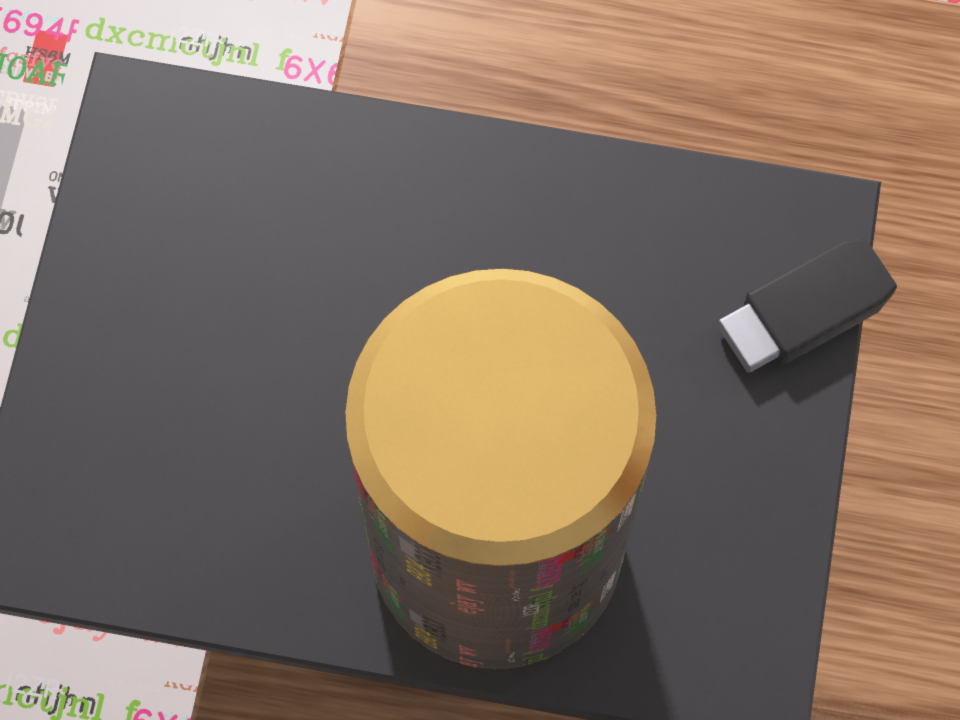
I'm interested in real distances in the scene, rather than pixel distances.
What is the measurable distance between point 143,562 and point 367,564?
5.9 centimetres

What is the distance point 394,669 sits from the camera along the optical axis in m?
0.561

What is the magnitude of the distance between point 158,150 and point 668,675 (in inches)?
8.02

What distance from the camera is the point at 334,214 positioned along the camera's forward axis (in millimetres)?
602

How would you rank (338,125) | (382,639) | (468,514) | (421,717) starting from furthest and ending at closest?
(421,717)
(338,125)
(382,639)
(468,514)

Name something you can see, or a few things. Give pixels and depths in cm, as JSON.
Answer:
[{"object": "can", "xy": [499, 462], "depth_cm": 45.2}]

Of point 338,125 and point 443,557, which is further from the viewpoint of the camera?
point 338,125

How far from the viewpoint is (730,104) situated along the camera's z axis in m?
0.759

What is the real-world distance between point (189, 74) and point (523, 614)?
0.206m

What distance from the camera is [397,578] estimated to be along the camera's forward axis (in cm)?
50.4

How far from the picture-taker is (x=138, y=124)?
0.611 metres

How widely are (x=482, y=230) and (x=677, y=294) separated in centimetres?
5.7

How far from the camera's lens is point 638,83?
761 millimetres

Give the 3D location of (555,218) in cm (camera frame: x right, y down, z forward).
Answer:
(2.1, -3.9, 60.2)

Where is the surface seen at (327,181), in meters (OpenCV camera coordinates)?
(-0.043, -0.050, 0.605)

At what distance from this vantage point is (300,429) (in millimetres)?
582

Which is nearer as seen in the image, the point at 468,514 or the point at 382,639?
the point at 468,514

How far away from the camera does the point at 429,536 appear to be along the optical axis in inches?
17.68
